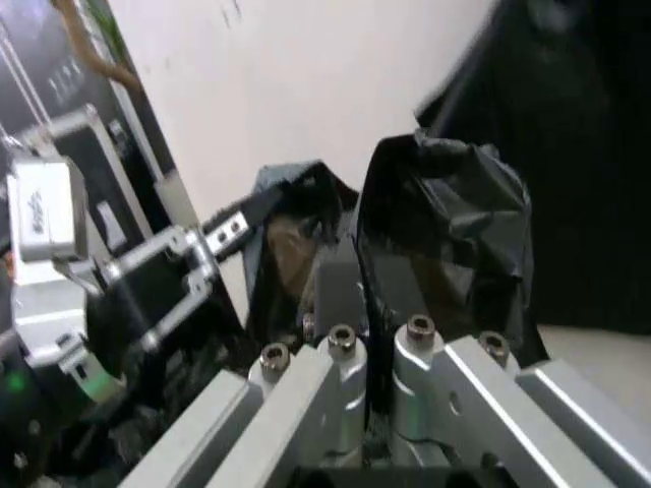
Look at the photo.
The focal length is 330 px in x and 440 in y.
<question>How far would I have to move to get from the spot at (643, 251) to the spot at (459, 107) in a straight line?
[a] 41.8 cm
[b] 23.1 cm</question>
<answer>[b] 23.1 cm</answer>
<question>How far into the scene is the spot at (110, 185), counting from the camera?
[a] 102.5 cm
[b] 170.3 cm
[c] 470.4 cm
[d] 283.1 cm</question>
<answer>[a] 102.5 cm</answer>
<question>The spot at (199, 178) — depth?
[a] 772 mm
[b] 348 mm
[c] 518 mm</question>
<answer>[a] 772 mm</answer>
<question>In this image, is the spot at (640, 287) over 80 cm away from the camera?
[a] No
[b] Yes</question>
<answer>[a] No</answer>
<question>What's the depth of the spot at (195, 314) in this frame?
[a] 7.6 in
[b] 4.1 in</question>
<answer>[a] 7.6 in</answer>
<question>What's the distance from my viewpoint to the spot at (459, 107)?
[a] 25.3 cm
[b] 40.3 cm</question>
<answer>[b] 40.3 cm</answer>
